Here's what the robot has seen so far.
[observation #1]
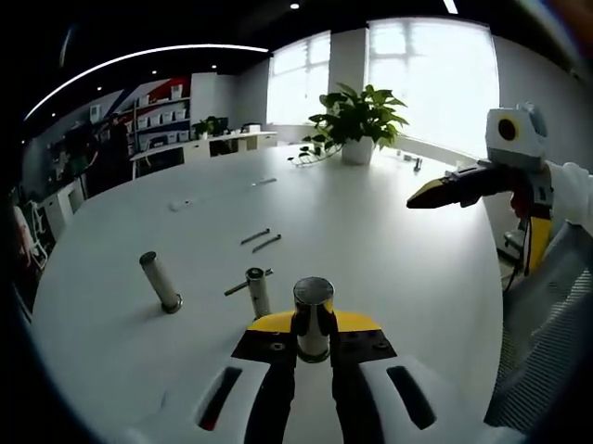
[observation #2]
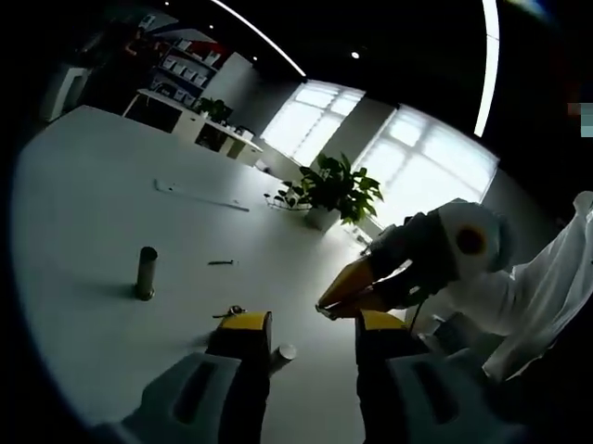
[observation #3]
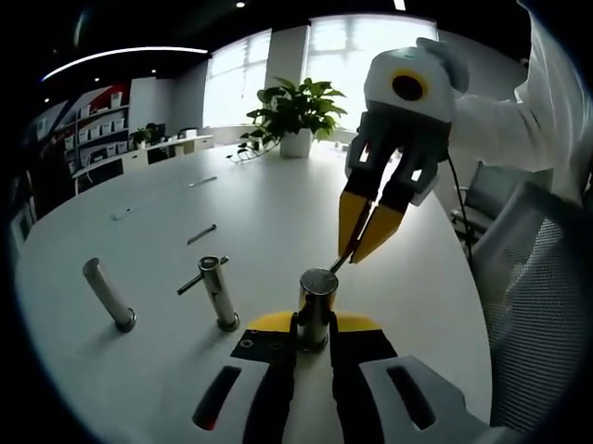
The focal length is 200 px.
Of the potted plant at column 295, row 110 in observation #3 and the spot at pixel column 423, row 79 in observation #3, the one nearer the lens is the spot at pixel column 423, row 79 in observation #3.
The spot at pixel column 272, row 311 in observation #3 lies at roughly 15 centimetres from the camera.
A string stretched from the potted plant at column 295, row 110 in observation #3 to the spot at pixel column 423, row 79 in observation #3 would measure 71 centimetres.
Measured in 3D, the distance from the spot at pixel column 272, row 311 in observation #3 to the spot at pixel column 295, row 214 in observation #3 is 19 centimetres.
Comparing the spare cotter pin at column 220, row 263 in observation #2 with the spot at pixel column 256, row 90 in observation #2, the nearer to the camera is the spare cotter pin at column 220, row 263 in observation #2.
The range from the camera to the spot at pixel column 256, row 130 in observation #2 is 425 centimetres.
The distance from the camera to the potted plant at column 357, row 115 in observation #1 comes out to 68 centimetres.
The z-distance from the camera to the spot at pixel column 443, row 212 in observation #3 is 38 centimetres.
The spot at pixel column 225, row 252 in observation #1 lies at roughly 25 centimetres from the camera.
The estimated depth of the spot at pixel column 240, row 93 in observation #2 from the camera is 439 centimetres.
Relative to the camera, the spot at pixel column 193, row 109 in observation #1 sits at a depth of 392 centimetres.
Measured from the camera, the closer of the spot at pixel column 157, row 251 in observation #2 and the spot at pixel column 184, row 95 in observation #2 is the spot at pixel column 157, row 251 in observation #2.
